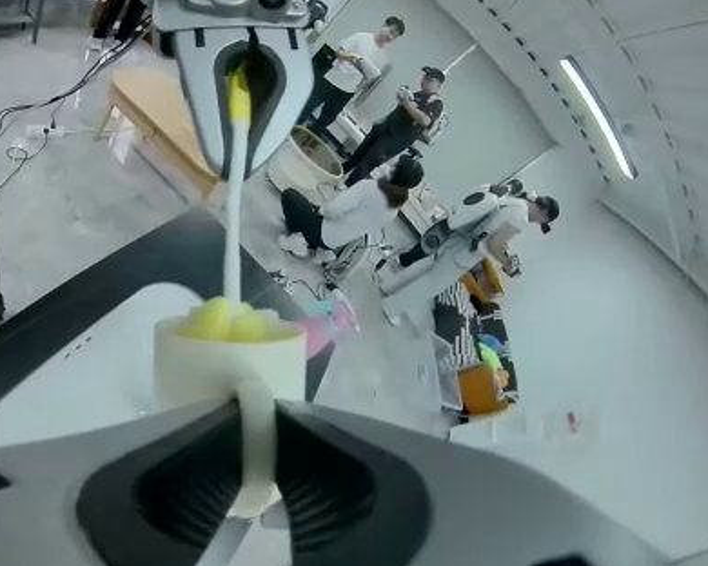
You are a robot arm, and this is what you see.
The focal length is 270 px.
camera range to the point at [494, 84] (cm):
320
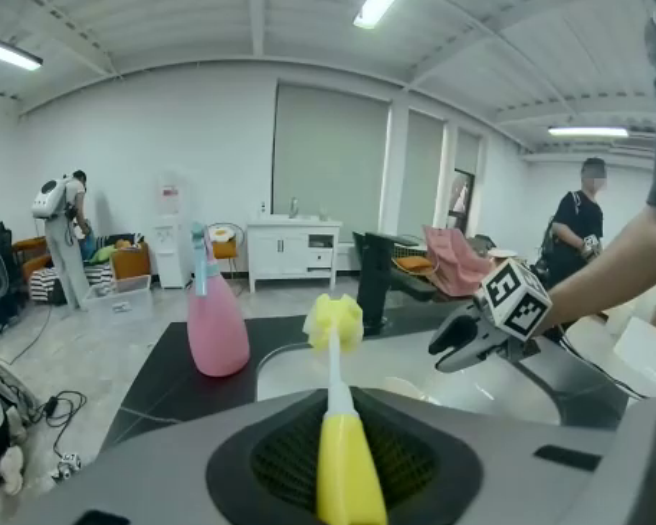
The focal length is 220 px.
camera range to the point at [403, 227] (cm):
327
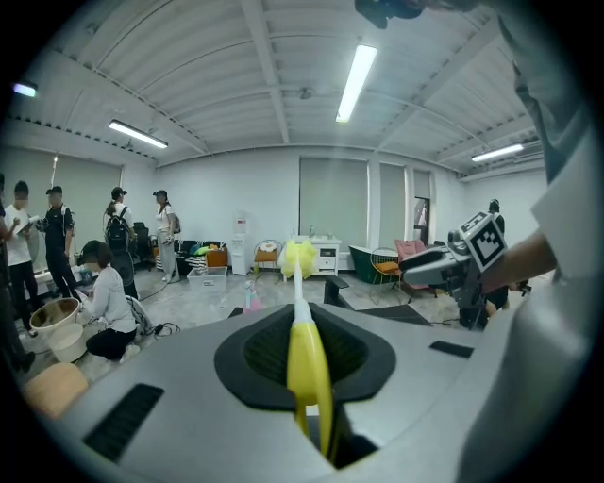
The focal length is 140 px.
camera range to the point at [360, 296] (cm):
200
